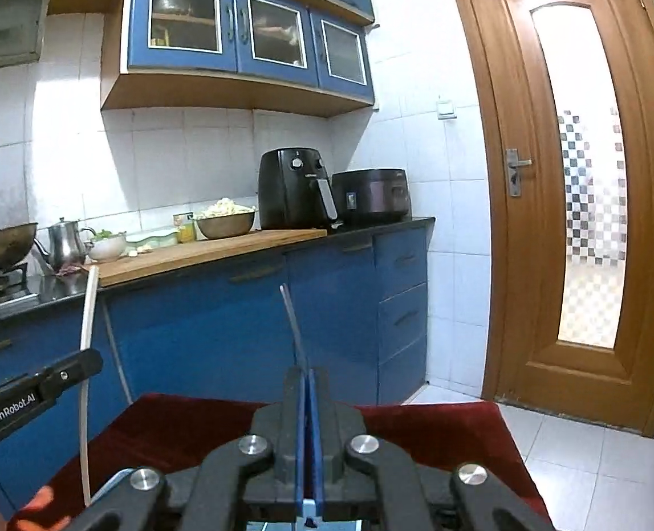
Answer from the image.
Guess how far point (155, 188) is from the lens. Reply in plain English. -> Point (155, 188) is at a depth of 1.096 meters.
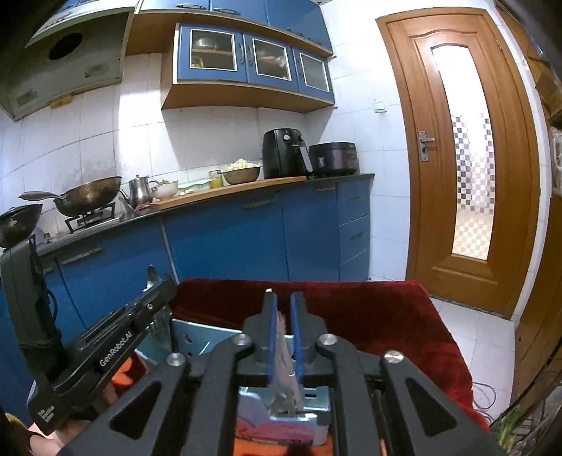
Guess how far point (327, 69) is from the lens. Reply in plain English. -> Point (327, 69) is at a depth of 1.153 meters.
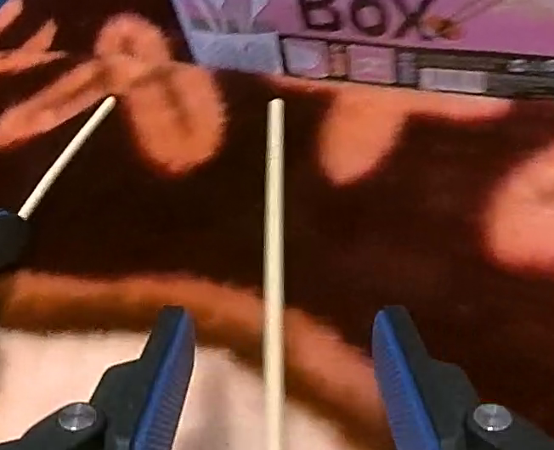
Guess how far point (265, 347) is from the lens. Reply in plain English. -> Point (265, 347) is at a depth of 0.148 meters.
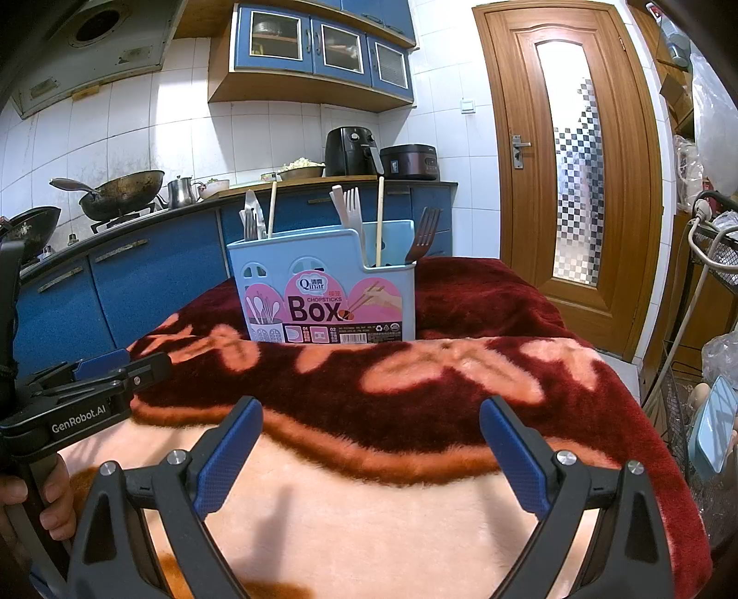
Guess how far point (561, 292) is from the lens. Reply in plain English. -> Point (561, 292) is at a depth of 1.199 meters.
